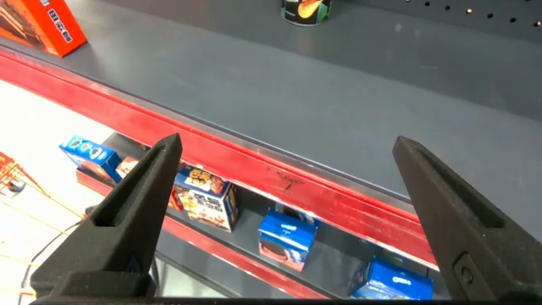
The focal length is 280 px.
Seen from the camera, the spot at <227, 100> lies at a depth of 11.2 inches.
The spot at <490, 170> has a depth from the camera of 9.3 inches.
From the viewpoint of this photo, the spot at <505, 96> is 11.5 inches away.
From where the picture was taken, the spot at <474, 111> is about 11.0 inches away.
